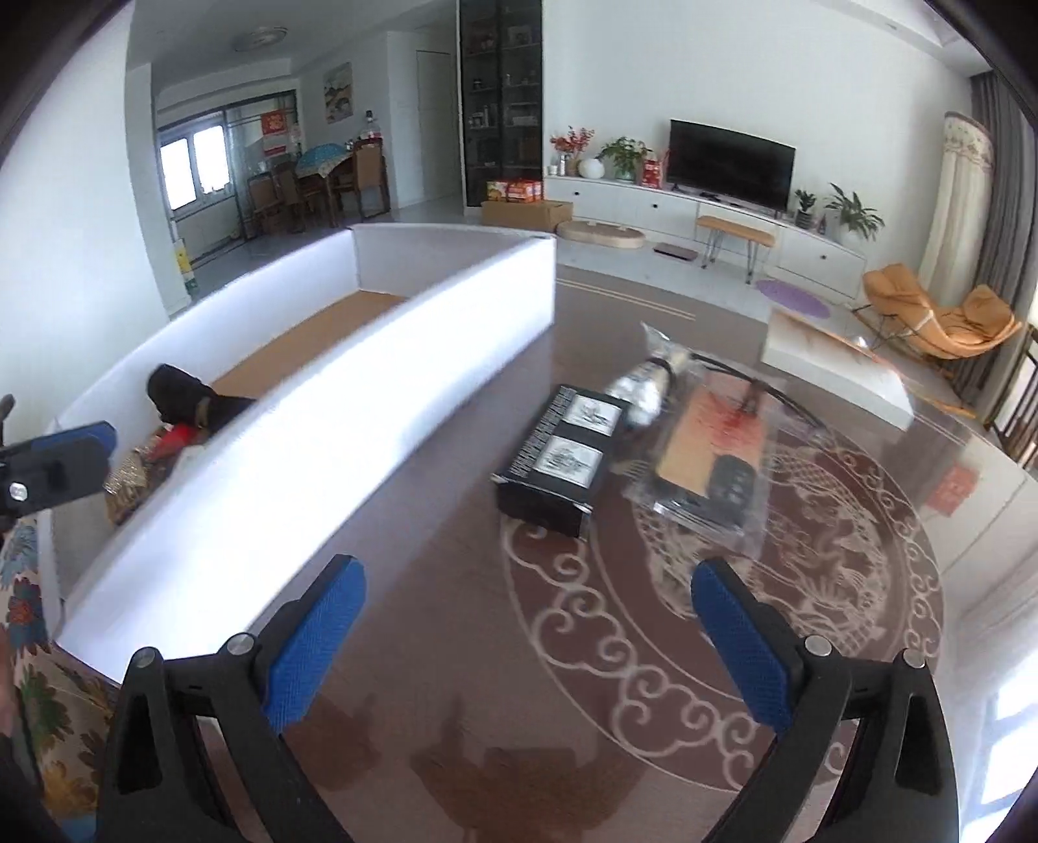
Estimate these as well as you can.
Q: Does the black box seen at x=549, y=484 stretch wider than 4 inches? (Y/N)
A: N
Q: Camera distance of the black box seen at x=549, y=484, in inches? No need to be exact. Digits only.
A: 8
